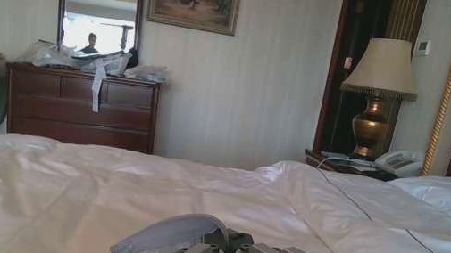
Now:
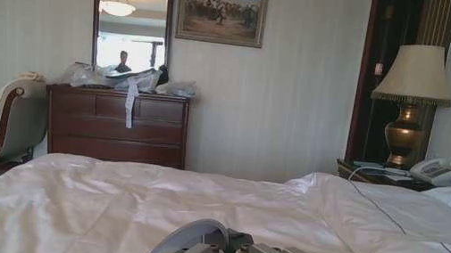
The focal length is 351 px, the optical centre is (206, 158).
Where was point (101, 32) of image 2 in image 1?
[68, 12]
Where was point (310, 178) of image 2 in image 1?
[279, 166]
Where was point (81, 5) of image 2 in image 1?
out of view
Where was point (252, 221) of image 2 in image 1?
[219, 207]
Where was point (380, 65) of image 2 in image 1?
[349, 59]
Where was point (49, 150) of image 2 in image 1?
[8, 132]
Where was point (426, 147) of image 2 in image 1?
[390, 139]
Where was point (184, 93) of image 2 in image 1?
[154, 77]
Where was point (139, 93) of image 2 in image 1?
[107, 75]
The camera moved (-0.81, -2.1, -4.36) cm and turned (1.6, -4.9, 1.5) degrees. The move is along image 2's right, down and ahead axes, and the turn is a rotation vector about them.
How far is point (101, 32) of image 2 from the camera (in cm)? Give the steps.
Match in image 1: (68, 12)
Lens distortion: small
Corrected for the turn = (68, 12) rotated by (-1.6, 4.9, -1.5) degrees = (99, 31)
Shift in x = 99 - 101 = -2 px, too small to triangulate
Estimated depth ≈ 318.3 cm
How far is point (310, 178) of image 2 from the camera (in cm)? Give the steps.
Match in image 1: (279, 166)
Lens distortion: small
Corrected for the turn = (279, 166) rotated by (-1.6, 4.9, -1.5) degrees = (311, 174)
Shift in y = 174 - 178 = -4 px, too small to triangulate
Estimated depth ≈ 152.0 cm
